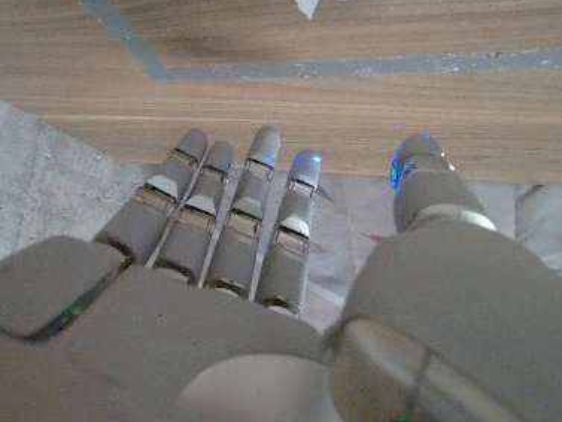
point (371, 221) depth value (millimetres)	452
point (288, 60) depth (from camera) (millimetres)	226
point (355, 221) z distance from camera (millimetres)	457
point (433, 45) observed depth (millimetres)	203
depth reading for point (57, 196) (millimetres)	414
